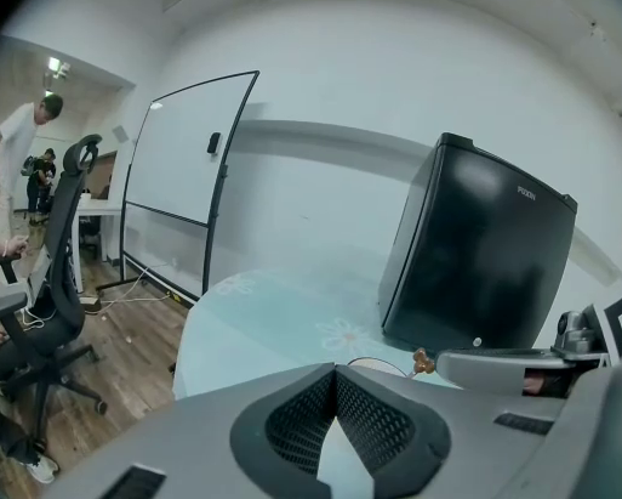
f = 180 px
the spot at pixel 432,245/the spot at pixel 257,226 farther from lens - the spot at pixel 257,226
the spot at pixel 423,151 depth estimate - 75.5 centimeters
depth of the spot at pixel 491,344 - 25.3 centimeters
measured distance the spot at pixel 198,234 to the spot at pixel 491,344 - 168.0 centimeters
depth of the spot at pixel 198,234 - 132.7 centimeters
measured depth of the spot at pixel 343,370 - 9.0 centimeters
